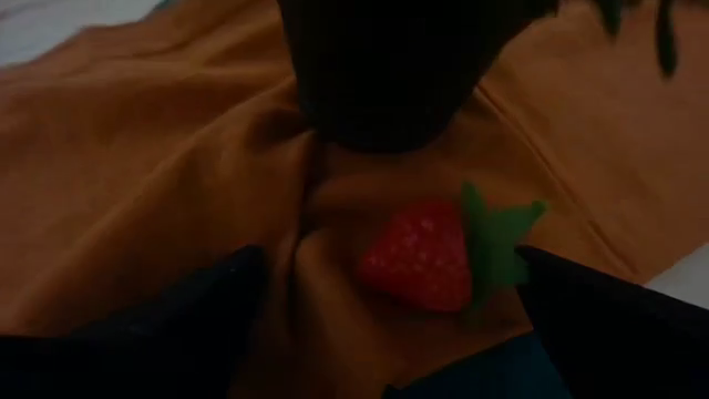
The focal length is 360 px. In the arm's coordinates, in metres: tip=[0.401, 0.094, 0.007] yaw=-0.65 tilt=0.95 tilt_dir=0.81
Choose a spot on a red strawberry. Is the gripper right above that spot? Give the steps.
Red strawberry: at (427, 254)
Going straight down, the gripper lands at: (390, 265)
Gap right in the image ≈ 0.008 m
Gap up in the image ≈ -0.002 m
Image right, in the arm's axes = (cos(yaw), sin(yaw)) = (cos(-0.65), sin(-0.65)) = (0.796, -0.605)
Image up, in the arm's axes = (-sin(yaw), cos(yaw)) = (0.605, 0.796)
Move = gap right × image right + gap up × image up = 0.008 × (0.796, -0.605) + (-0.002) × (0.605, 0.796) = (0.005, -0.006) m
New position = tip + move = (0.401, 0.094) + (0.005, -0.006) = (0.406, 0.088) m
Distance to move = √(0.005² + (-0.006)²) = 0.008 m
Lined up (within 0.02 m)? 0.008 < 0.02, so yes
